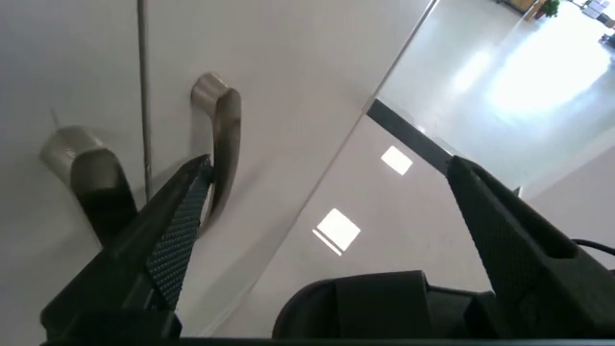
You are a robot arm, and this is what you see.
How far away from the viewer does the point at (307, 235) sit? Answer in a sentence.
The depth is 829 millimeters.
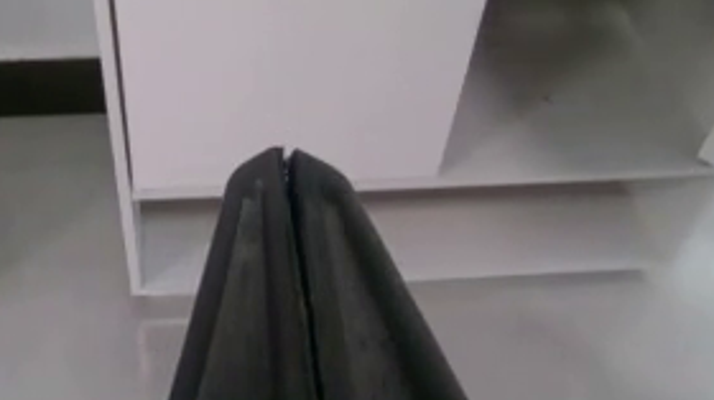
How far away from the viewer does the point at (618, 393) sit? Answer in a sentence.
The depth is 564 millimeters.
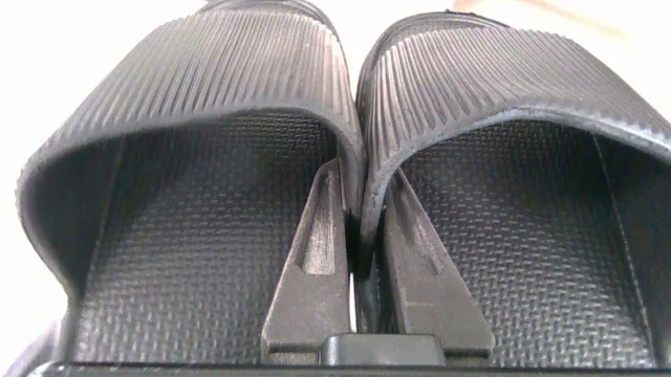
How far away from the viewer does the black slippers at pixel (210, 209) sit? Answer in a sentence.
The depth is 118 millimeters.
